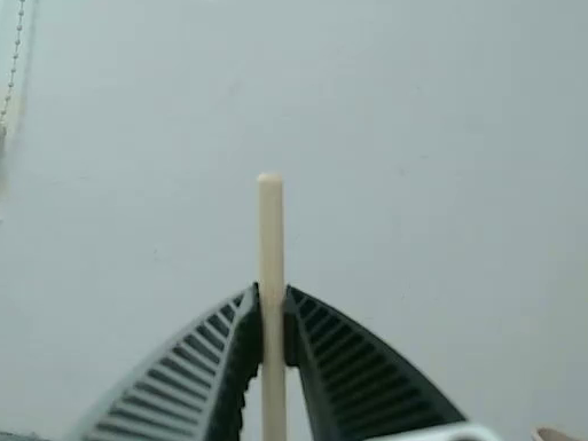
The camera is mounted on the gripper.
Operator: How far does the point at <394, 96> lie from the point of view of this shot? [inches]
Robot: 17.5in
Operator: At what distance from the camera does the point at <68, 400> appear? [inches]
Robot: 19.9in
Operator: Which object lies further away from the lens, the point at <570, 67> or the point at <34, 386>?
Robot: the point at <34, 386>
